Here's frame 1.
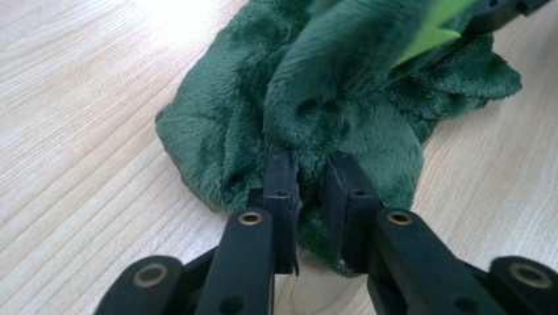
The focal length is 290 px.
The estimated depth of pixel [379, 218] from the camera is 70 mm.
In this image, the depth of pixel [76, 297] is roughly 121 mm.
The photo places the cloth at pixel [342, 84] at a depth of 92 mm.
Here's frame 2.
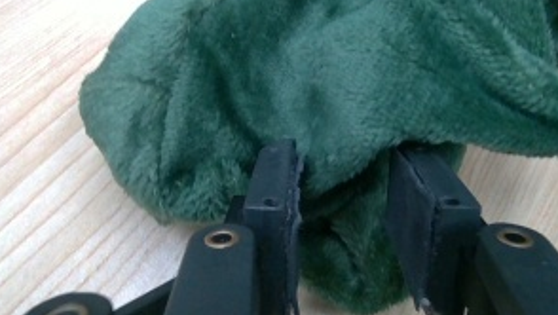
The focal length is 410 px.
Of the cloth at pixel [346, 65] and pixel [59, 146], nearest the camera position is the cloth at pixel [346, 65].
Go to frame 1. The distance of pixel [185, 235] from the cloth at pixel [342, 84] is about 97 mm.
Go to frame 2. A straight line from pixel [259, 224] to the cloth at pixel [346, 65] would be 52 mm long.
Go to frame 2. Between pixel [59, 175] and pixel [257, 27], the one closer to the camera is pixel [257, 27].
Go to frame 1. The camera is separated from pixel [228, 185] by 113 mm.
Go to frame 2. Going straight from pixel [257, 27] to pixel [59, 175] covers 89 mm.
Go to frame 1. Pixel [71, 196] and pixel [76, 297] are 48 mm apart.
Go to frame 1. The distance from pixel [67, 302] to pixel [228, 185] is 86 mm.
